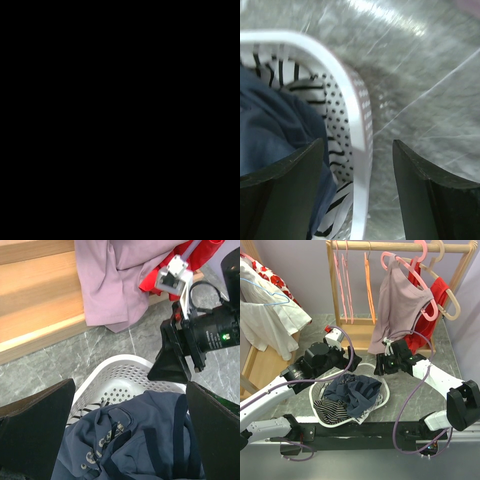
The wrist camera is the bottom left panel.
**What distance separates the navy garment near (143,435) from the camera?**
26.5 centimetres

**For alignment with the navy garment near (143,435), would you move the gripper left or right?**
right

